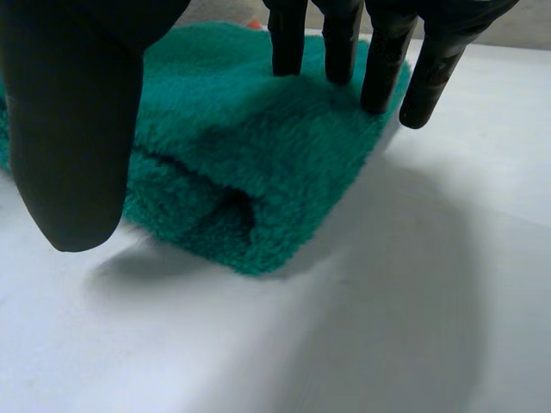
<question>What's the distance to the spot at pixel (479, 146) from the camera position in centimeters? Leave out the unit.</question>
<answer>19.8</answer>
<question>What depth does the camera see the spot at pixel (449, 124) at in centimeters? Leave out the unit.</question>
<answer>22.7</answer>
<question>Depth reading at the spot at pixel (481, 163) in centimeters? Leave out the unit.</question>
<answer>18.0</answer>
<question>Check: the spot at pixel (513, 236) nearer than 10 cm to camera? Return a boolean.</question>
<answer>false</answer>
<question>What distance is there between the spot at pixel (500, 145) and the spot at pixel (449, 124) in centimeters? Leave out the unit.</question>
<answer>3.7</answer>
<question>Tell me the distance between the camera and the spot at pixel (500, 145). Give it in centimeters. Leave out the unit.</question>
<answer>19.9</answer>
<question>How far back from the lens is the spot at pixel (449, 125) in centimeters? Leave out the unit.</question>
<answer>22.5</answer>
